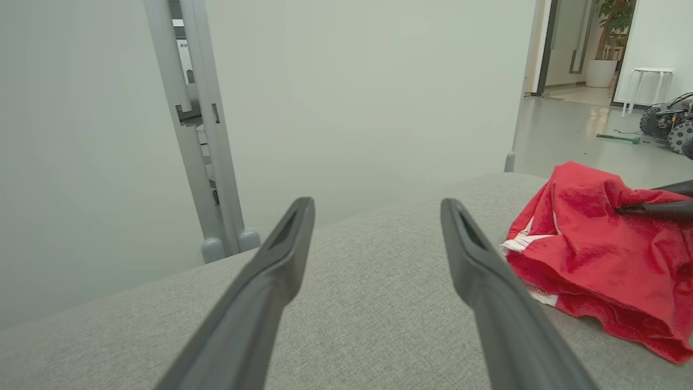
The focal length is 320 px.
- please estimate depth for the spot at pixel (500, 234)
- The depth is 367 mm.
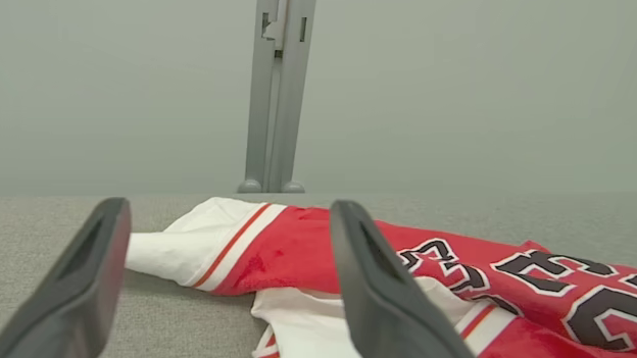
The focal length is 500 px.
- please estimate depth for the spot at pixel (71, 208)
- The depth is 404 mm.
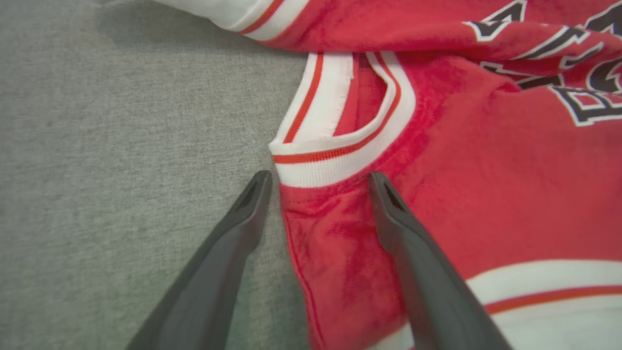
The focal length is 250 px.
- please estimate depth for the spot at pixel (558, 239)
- The depth is 97 mm.
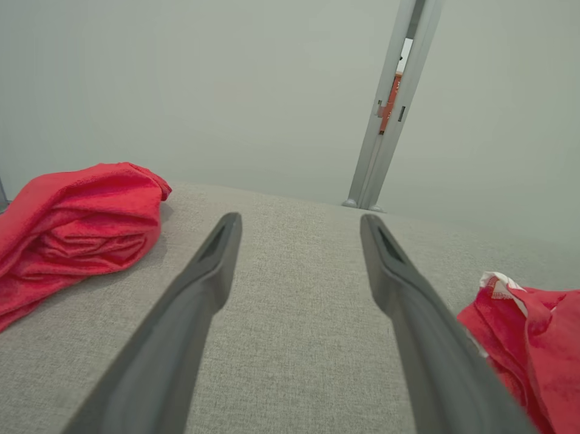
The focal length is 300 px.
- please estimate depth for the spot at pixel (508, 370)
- The depth is 218 mm.
